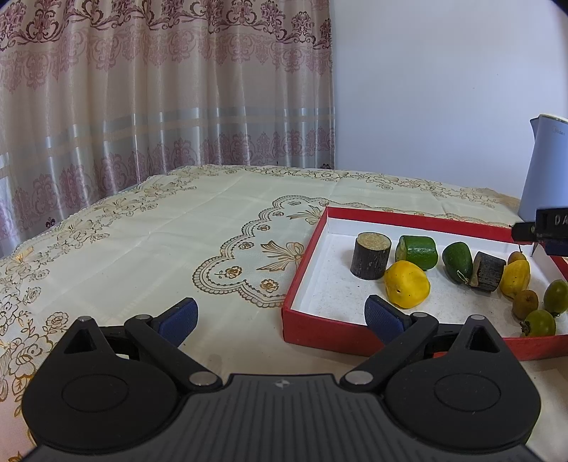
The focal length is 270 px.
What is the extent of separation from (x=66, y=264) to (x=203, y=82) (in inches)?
31.79

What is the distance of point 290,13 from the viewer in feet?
3.086

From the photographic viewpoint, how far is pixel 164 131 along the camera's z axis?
2.689 ft

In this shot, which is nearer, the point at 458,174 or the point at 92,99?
the point at 92,99

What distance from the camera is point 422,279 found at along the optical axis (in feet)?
0.674

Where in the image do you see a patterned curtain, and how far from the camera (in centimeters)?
[160, 89], 74.0 centimeters

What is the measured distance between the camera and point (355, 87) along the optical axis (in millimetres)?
1145

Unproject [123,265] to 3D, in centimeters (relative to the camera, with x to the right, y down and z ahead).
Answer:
(-18.9, 3.5, 27.5)

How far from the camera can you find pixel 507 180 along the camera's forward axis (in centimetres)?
87.3

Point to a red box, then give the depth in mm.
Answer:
(305, 259), 223 mm

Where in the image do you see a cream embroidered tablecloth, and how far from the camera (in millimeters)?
(160,235), 343 millimeters

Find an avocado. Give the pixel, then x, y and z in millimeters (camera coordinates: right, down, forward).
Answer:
(457,261), at (174, 25, 222)

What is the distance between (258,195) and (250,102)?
654 millimetres

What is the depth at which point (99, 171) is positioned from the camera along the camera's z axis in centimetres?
66.1

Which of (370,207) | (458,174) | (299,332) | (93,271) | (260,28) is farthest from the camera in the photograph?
(458,174)

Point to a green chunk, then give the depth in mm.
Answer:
(416, 251), 234 mm

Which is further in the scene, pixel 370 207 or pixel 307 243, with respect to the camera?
pixel 370 207

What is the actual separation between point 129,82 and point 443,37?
1.283 m

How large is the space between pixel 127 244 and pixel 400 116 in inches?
48.18

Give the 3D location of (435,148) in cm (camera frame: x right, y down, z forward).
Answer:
(70.8, -40.7, 103.6)

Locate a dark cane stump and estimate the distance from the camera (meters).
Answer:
(370, 255), 0.229 meters

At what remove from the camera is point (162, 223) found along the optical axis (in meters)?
0.378

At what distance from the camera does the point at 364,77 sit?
1.097m
